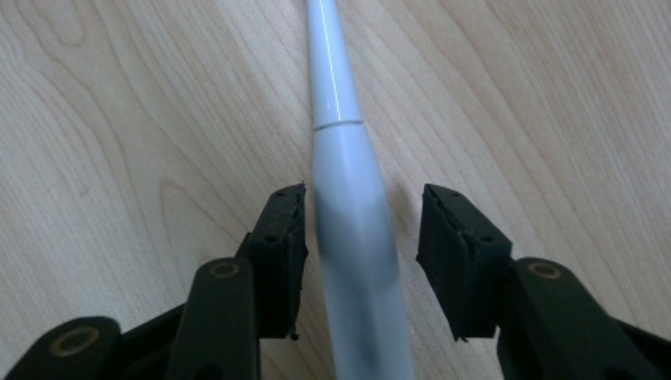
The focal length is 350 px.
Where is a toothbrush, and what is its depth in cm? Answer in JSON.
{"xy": [355, 228], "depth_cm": 9.0}
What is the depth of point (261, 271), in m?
0.071
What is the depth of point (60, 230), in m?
0.116
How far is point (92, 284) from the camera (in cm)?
11.7
